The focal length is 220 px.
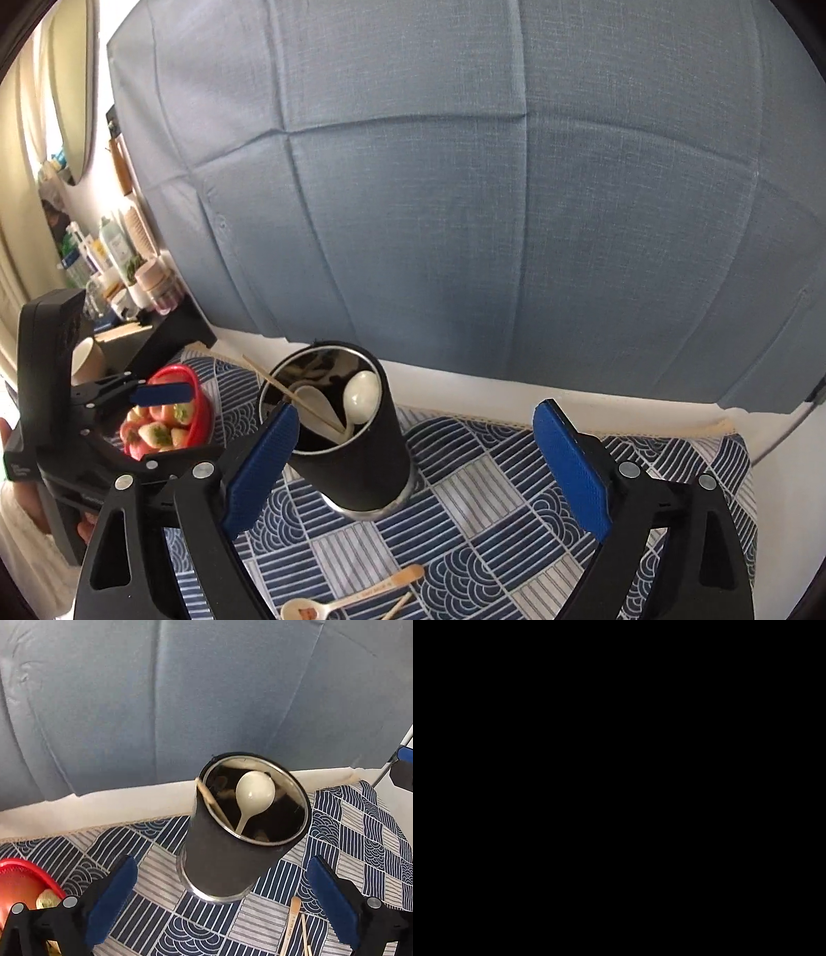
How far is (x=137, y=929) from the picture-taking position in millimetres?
214

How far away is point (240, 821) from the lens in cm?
22.6

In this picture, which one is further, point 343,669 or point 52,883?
point 343,669

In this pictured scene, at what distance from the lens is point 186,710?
0.264m

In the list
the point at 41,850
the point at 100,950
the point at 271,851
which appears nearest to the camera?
the point at 271,851

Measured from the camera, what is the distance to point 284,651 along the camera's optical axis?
0.223m

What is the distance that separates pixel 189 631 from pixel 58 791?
0.303 meters

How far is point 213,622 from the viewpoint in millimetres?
179

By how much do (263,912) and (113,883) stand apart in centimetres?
24.6

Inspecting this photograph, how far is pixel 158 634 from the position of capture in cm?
17.6

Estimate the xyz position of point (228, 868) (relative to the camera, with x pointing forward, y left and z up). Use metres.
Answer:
(0.180, -0.018, -0.071)

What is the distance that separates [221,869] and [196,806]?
6.3cm

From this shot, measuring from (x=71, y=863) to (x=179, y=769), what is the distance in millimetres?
224

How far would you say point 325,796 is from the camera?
16.83 inches

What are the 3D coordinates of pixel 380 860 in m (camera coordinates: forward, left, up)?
(0.341, -0.385, -0.157)

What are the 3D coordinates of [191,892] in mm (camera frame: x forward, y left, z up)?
(258, 21, -136)

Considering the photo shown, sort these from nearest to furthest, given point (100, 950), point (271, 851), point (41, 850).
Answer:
1. point (271, 851)
2. point (100, 950)
3. point (41, 850)

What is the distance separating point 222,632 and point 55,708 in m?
0.209

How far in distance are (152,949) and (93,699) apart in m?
0.302

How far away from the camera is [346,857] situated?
0.333m

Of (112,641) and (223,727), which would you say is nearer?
(112,641)

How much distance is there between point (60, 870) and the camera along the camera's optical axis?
0.773 ft

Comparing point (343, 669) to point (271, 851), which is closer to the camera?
point (271, 851)
